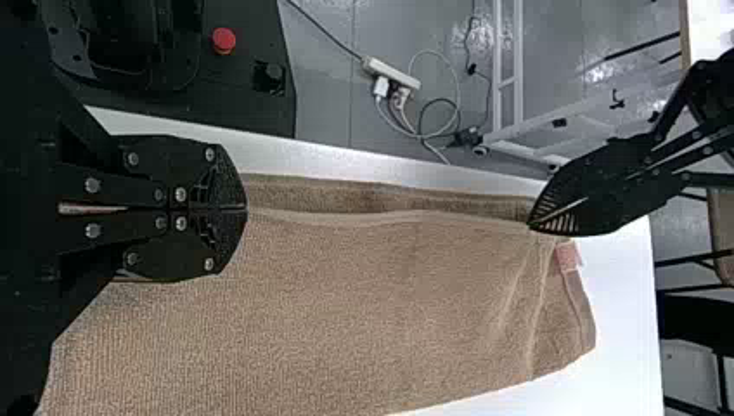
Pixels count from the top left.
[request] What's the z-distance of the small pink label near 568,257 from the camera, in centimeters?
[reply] 36.7 centimeters
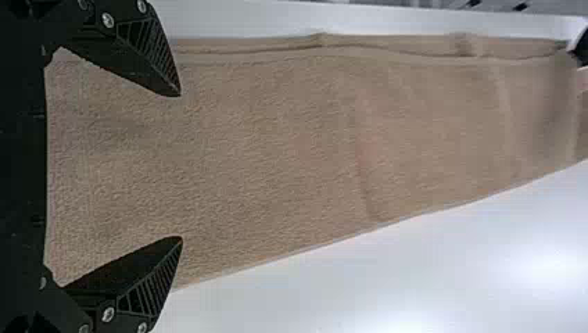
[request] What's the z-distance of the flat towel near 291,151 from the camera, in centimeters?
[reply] 24.0 centimeters
